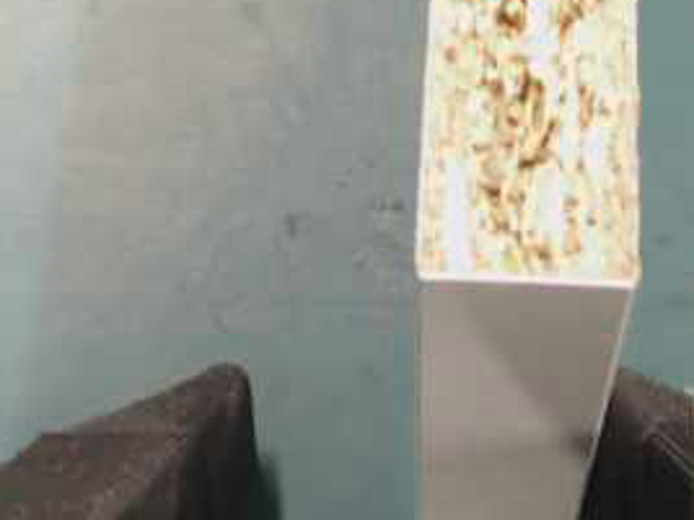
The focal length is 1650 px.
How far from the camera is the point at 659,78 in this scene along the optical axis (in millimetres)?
182

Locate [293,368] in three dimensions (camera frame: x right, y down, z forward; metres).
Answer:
(-0.005, 0.011, 0.166)

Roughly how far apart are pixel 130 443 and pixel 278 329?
45 millimetres

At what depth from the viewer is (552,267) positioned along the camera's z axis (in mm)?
110

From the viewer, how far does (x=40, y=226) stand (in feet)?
0.57

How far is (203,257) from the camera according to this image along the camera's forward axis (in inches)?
6.80

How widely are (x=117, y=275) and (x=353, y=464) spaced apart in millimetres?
32

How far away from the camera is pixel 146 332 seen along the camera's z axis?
0.17 meters

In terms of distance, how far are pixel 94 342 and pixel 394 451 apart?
33 mm

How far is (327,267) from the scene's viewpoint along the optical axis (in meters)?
0.17

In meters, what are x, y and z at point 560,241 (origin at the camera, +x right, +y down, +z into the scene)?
(0.014, -0.001, 0.111)

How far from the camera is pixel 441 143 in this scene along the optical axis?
0.12 m

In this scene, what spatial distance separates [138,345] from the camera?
16.8 centimetres

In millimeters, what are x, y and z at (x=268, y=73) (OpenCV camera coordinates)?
(-9, -21, 184)

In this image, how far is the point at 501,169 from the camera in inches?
4.50
